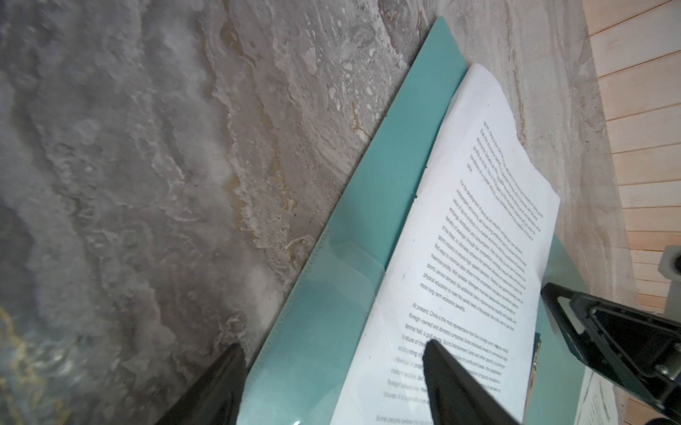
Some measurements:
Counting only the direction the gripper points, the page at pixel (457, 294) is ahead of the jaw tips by 69 millimeters.
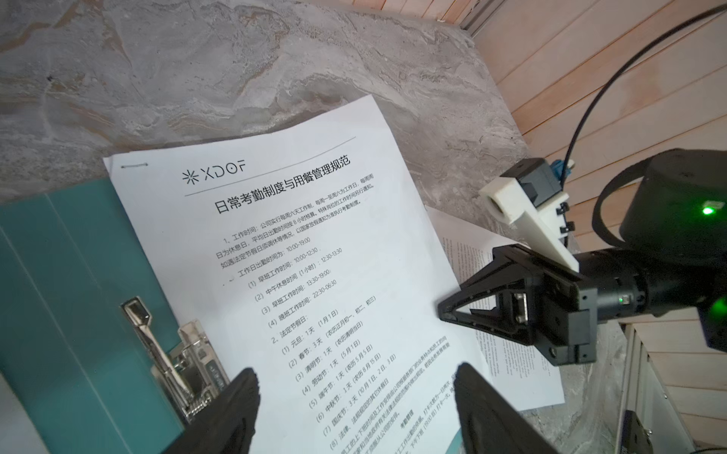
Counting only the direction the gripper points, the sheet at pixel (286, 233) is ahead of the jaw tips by 122 millimeters.
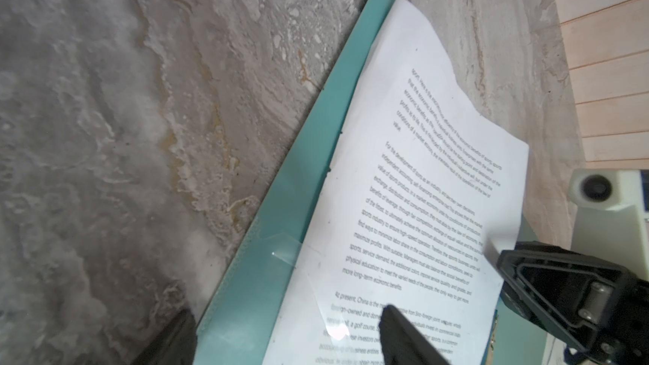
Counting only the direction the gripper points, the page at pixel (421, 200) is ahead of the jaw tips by 83 millimeters.
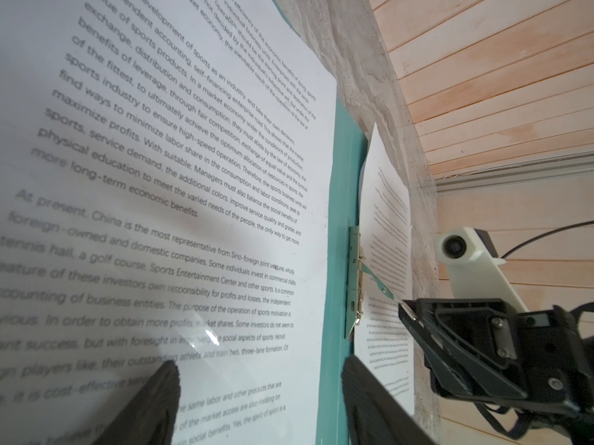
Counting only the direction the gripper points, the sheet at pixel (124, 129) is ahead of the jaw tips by 38 millimeters.
